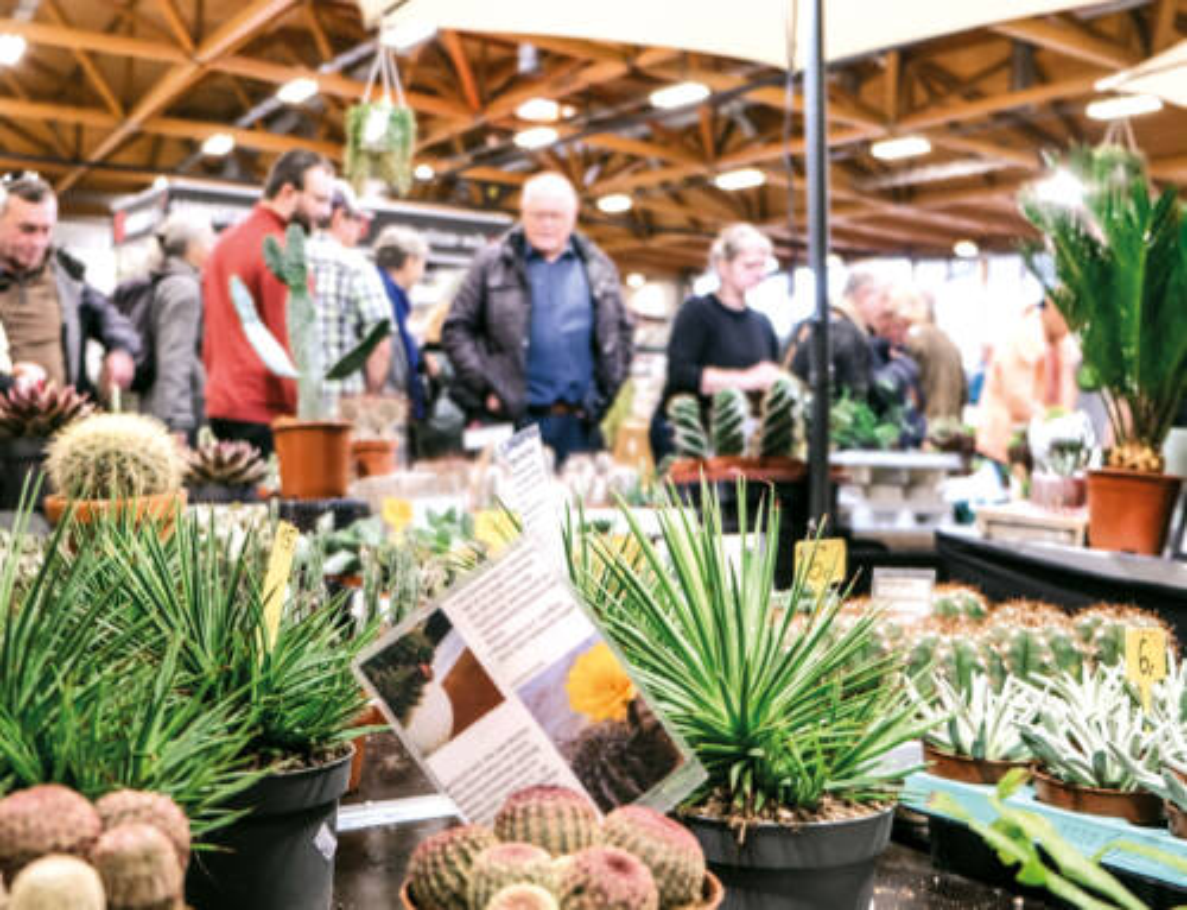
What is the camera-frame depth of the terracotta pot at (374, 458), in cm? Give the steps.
Opposite edges: (352, 458), (397, 458)
True size parallel to the image plane ~ 12.9 cm
Apparent size = 397 - 352 = 45 px
Focal length ~ 1180 px
Distance from the camera = focal length * true size / apparent size = 1180 * 12.9 / 45 = 338.3 cm
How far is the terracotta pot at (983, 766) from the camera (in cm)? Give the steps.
Opposite edges: (923, 748), (1029, 766)
True size parallel to the image plane ~ 11.6 cm
Apparent size = sqrt((1029 - 923)**2 + (766 - 748)**2) = 108 px
Distance from the camera = focal length * true size / apparent size = 1180 * 11.6 / 108 = 126.7 cm
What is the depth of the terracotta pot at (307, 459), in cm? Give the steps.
Opposite edges: (311, 421), (311, 500)
True size parallel to the image plane ~ 17.8 cm
Apparent size = 500 - 421 = 79 px
Distance from the camera = focal length * true size / apparent size = 1180 * 17.8 / 79 = 265.9 cm
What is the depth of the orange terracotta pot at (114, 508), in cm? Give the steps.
Opposite edges: (44, 514), (184, 509)
True size parallel to the image plane ~ 22.0 cm
Apparent size = sqrt((184 - 44)**2 + (514 - 509)**2) = 140 px
Distance from the camera = focal length * true size / apparent size = 1180 * 22.0 / 140 = 185.4 cm
